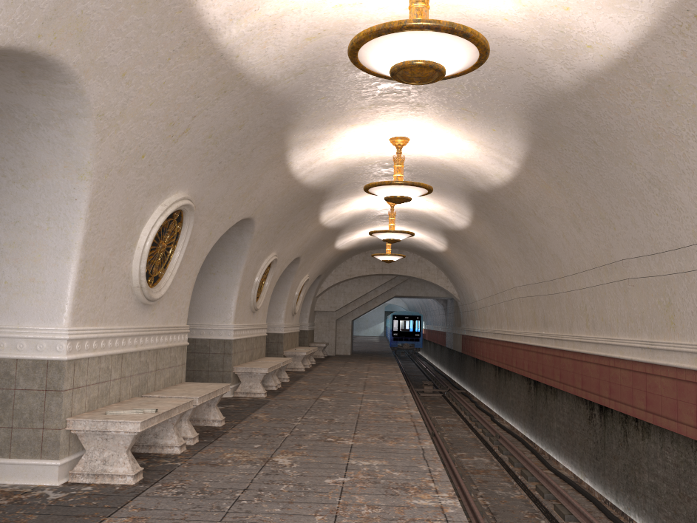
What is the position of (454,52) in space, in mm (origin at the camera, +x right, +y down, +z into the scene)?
(724, -1425, 4449)

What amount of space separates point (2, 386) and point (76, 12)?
10.1 ft

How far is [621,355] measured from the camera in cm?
825

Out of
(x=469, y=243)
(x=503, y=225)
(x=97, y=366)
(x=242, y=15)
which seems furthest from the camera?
(x=469, y=243)

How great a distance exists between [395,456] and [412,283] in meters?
19.7

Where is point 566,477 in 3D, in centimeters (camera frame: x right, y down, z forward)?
(335, 332, 1000)

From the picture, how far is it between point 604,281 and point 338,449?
428cm

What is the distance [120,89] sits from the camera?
4706mm

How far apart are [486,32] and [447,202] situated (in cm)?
762

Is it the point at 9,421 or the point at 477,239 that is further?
the point at 477,239

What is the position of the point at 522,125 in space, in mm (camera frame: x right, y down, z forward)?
(2032, -1587, 7639)

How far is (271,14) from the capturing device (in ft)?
17.0

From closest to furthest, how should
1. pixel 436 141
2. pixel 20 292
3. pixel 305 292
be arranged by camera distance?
pixel 20 292
pixel 436 141
pixel 305 292

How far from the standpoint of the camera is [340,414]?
30.9ft

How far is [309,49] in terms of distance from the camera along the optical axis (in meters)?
6.03

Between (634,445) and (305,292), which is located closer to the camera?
(634,445)

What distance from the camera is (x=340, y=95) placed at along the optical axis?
24.4 feet

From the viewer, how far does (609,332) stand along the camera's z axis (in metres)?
8.72

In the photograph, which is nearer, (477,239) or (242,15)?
(242,15)

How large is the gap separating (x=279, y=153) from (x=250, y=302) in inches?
183

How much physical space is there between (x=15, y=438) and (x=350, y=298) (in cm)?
1962

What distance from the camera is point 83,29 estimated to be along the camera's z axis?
13.0ft

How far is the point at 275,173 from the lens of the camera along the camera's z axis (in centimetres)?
914
